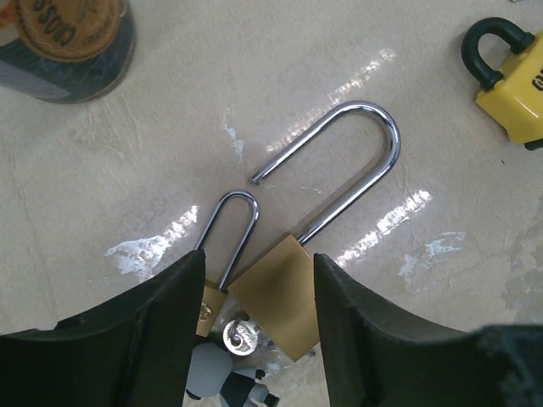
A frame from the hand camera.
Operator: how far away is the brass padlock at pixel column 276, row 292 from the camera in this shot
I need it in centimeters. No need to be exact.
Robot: 17
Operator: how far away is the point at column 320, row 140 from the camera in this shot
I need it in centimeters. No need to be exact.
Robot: 18
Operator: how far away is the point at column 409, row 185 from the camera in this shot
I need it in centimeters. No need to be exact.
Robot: 19
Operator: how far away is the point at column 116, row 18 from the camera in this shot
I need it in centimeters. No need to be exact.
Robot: 14
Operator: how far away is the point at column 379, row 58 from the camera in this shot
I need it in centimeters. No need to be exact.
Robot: 18
